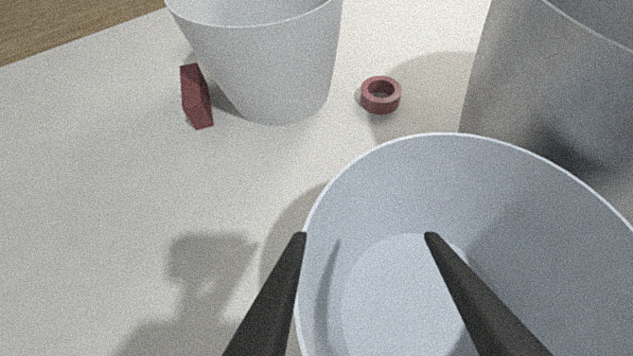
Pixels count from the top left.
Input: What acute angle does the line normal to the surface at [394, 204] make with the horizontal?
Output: Approx. 12°
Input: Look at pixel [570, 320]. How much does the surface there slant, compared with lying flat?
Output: Approx. 81°
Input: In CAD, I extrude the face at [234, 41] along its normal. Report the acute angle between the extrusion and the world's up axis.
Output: Approx. 87°
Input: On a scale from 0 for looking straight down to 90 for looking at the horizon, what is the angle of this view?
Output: Approx. 33°
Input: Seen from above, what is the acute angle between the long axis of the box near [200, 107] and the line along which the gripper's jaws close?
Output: Approx. 70°
